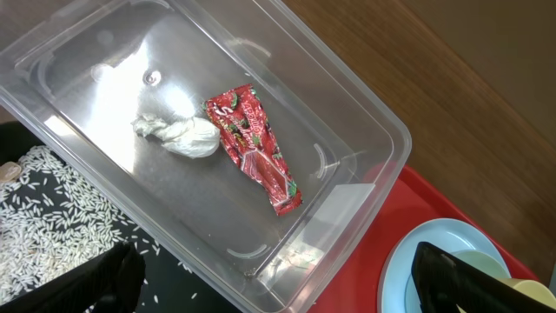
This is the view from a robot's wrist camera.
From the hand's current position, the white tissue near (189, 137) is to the left.
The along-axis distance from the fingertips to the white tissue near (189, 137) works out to 156 mm.
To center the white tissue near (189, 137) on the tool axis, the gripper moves 77 mm left and 20 mm down.
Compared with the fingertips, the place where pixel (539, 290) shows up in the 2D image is lower.
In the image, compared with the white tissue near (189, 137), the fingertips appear lower.
